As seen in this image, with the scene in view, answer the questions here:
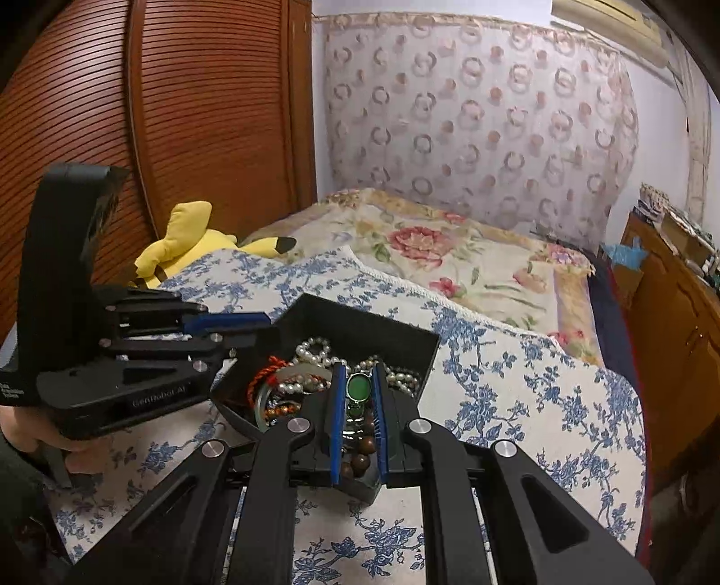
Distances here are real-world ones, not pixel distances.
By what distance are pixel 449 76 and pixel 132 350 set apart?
2065 mm

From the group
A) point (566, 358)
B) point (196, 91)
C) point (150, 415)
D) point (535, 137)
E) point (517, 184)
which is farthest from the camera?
point (517, 184)

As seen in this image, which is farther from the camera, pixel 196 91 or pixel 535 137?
pixel 535 137

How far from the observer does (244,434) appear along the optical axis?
0.19 metres

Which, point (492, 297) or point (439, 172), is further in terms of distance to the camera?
point (439, 172)

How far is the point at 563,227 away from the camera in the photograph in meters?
1.50

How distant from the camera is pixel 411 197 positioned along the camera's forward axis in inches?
77.63

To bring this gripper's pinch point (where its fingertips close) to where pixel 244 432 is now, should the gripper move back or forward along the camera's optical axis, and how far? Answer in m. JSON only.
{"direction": "forward", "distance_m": 0.049}

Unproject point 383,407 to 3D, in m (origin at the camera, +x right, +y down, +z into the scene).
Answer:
(0.008, 0.036, 0.091)

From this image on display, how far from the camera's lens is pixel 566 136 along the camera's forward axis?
115.1cm

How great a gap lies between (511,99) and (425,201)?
3.381 feet

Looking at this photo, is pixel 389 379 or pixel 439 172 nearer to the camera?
pixel 389 379

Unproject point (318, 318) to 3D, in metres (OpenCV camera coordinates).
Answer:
(-0.037, 0.014, 0.256)

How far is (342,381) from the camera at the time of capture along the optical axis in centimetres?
10.7

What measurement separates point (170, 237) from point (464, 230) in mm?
1105

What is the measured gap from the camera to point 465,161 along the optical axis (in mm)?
1625

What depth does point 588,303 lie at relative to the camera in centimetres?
74.5

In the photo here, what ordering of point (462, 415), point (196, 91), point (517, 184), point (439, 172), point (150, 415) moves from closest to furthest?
point (150, 415), point (462, 415), point (196, 91), point (517, 184), point (439, 172)

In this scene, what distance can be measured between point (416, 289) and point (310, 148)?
1.67 metres

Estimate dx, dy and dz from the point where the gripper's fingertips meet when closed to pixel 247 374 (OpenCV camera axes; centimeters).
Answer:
(-8.8, 1.8, 7.1)

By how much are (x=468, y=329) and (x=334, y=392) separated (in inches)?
8.98

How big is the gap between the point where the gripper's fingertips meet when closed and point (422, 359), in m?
0.11

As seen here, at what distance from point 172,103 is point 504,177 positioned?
188.7 centimetres

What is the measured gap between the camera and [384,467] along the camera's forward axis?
67 millimetres

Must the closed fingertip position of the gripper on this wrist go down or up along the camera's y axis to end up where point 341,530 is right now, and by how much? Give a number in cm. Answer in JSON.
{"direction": "down", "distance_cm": 11.8}

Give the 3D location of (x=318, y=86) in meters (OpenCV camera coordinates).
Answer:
(-0.315, -1.703, 1.663)

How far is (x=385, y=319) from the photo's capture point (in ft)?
0.73
